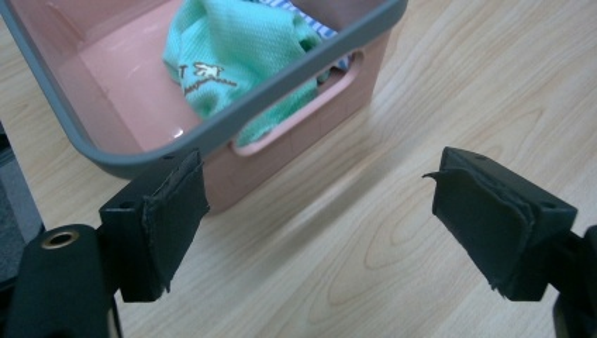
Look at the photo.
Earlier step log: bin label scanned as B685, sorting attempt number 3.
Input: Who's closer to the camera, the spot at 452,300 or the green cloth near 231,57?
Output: The spot at 452,300
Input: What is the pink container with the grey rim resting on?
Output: A light wood-grain surface
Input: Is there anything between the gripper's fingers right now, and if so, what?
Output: Nothing, they're empty
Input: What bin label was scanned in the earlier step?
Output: The bin label scanned earlier was B685.
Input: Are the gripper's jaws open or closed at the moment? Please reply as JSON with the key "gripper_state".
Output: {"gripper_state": "open"}
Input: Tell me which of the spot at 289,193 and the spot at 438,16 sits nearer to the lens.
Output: The spot at 289,193
